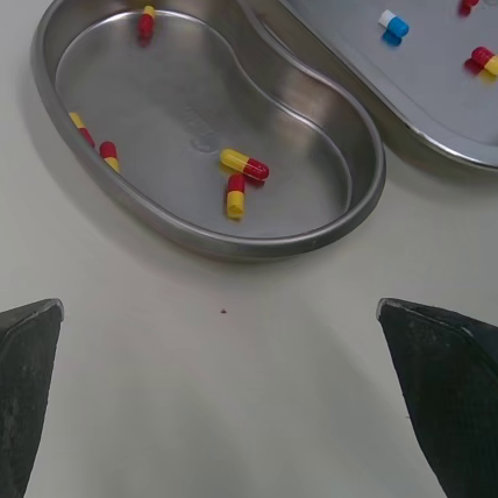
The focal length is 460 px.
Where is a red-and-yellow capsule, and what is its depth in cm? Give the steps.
Pixel: (232, 158)
Opposite edges: (221, 153), (267, 176)
Size in the image = √((267 - 221)² + (176 - 153)²) = 51 px
Real size ≈ 2.3 cm
Distance = focal length · real size / size in the image = 460 · 2.3 / 51 = 20.7 cm
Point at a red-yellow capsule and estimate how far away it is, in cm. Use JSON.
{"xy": [236, 182], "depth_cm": 19.8}
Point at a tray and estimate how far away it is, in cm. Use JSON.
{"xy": [213, 84], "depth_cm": 22.4}
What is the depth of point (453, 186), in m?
0.21
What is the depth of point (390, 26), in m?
0.26
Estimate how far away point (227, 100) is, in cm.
22.1
